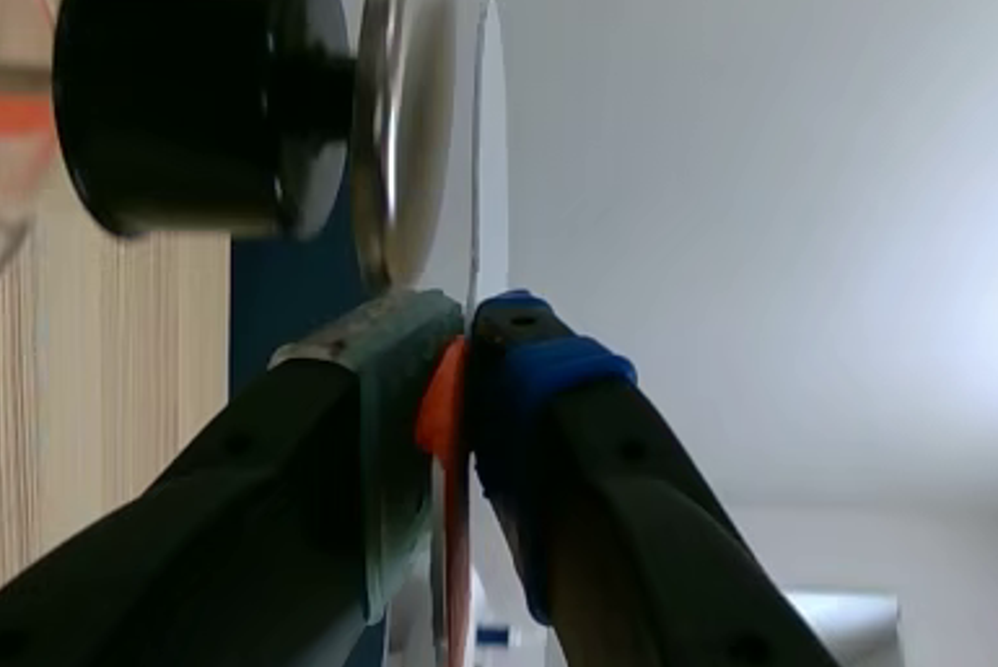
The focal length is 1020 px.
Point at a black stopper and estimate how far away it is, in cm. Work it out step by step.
Position in the image: (203, 73)
Edges: (55, 81), (353, 81)
Span in pixels = 353 - 55 = 298 px
True span ≈ 3.3 cm
Depth = focal length * true span / span in pixels = 1020 * 3.3 / 298 = 11.3 cm
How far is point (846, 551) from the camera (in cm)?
271.7
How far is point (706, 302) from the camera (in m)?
1.80
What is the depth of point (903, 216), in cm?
155.2
